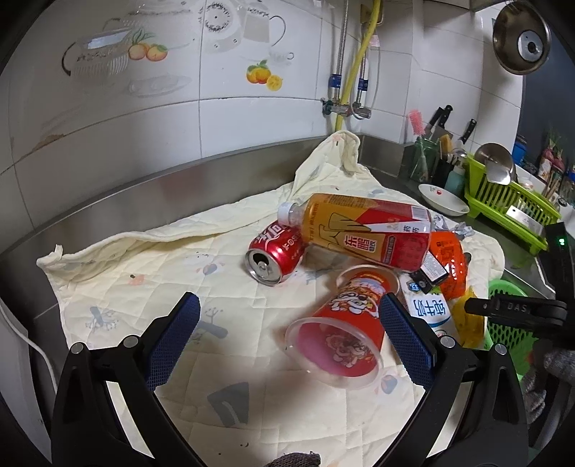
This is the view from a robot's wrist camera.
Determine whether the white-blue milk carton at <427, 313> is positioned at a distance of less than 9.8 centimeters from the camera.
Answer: no
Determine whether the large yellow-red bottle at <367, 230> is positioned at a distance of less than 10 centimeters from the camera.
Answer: no
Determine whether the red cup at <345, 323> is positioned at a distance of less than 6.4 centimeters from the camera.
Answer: no
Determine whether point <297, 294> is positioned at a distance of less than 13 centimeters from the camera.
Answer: no
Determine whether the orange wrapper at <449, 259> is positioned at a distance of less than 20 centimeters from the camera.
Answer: no
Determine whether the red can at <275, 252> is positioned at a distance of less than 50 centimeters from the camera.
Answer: yes
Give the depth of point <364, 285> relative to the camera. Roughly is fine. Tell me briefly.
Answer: About 21 centimeters from the camera.
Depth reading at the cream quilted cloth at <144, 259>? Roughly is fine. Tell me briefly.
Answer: Estimated at 29 centimeters.
